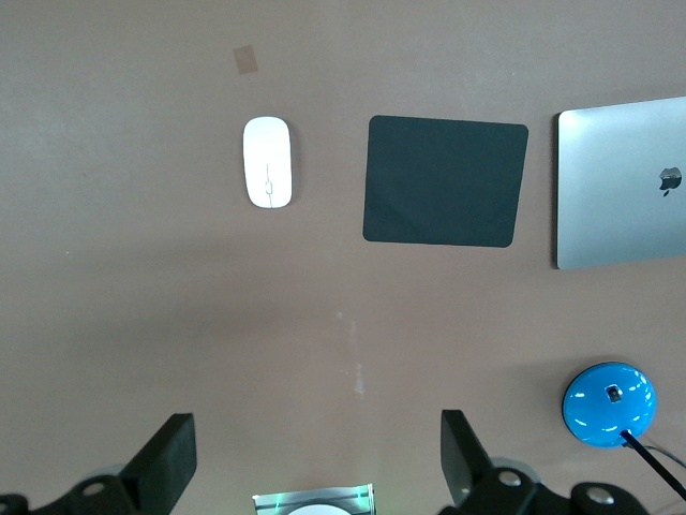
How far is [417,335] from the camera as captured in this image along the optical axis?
605 mm

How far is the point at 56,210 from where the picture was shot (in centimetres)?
54.0

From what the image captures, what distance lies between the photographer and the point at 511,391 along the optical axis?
0.63 m

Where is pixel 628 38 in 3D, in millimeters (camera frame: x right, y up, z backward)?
(352, 279, -513)

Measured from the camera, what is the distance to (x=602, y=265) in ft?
1.92

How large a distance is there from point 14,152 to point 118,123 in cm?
13.8

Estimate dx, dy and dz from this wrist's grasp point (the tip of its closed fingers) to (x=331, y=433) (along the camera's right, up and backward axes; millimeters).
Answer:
(-12, -204, -478)

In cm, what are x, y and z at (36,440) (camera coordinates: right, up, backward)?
(-46.9, -27.0, -62.5)

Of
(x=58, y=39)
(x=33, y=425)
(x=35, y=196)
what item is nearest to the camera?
(x=58, y=39)

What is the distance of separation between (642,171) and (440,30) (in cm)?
32.9

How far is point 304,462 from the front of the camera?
2.144ft

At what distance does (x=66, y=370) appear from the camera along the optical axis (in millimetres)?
598

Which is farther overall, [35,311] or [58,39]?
[35,311]

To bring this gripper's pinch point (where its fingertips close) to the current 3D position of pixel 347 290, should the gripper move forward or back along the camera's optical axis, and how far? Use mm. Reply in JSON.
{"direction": "forward", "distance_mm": 419}

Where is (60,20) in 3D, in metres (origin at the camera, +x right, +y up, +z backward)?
(-0.336, 0.283, -0.485)

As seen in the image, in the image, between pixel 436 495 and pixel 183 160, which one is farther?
pixel 436 495

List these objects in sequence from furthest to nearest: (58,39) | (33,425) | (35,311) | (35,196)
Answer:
(33,425) → (35,311) → (35,196) → (58,39)

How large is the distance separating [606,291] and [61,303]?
773 millimetres

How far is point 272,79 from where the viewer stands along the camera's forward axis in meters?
0.51

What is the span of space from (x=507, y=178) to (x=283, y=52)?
329mm

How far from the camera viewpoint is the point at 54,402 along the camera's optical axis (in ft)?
2.00

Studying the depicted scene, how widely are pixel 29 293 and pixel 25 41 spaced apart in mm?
319

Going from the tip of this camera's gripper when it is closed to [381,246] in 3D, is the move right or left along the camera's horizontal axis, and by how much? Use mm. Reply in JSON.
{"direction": "right", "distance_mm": 58}

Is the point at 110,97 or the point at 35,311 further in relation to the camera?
the point at 35,311

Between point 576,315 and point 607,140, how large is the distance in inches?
9.77

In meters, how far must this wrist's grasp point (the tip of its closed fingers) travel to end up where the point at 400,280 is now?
0.43

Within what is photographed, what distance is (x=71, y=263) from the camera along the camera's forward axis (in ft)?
1.83
